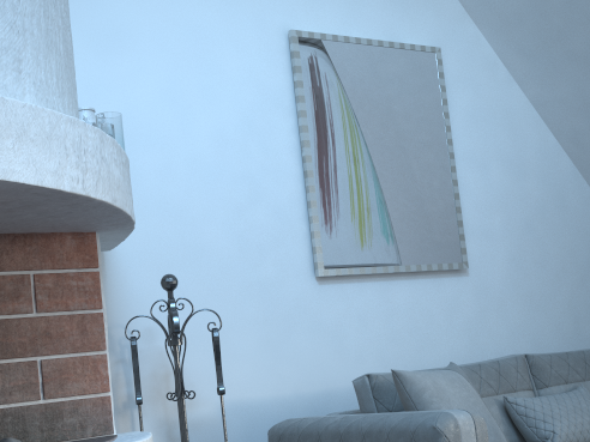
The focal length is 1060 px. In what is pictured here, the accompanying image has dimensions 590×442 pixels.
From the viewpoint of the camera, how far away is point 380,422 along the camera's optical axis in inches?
150

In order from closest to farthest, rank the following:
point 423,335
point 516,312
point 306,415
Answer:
point 306,415, point 423,335, point 516,312

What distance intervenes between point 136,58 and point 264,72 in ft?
2.16

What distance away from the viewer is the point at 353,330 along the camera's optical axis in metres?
5.02

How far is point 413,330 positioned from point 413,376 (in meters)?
1.22

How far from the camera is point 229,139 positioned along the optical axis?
4.82 meters

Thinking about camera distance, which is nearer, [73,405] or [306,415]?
[73,405]

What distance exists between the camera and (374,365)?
16.6 feet

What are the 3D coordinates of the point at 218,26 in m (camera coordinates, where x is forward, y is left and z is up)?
(4.89, 0.35, 0.88)

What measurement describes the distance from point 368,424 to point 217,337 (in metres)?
0.69

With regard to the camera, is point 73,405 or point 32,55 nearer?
point 32,55

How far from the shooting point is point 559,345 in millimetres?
5822

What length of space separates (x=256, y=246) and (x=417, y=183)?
1033 mm

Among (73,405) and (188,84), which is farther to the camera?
(188,84)

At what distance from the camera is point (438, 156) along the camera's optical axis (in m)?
5.49

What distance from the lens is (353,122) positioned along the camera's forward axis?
5204 mm

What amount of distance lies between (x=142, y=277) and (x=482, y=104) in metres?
2.31

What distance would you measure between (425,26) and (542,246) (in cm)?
138

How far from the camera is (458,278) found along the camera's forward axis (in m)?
5.47

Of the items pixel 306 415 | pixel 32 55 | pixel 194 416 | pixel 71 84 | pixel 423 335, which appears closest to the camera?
pixel 32 55

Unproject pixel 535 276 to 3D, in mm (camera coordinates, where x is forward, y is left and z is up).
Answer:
(5808, -1326, -304)

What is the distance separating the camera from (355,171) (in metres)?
5.16

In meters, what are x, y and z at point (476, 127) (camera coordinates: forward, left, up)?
(5.74, -0.99, 0.51)
